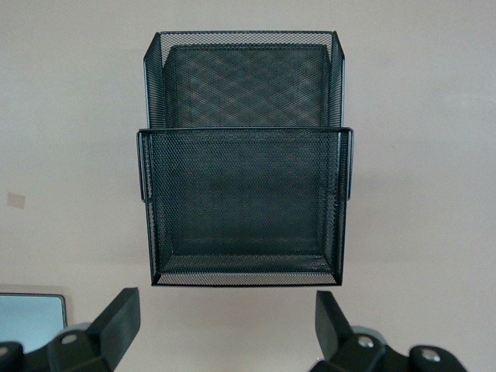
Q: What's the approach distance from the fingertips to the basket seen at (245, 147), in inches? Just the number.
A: 13.8
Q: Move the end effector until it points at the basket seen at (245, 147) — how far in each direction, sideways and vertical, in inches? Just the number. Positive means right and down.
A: +0.2, -3.4
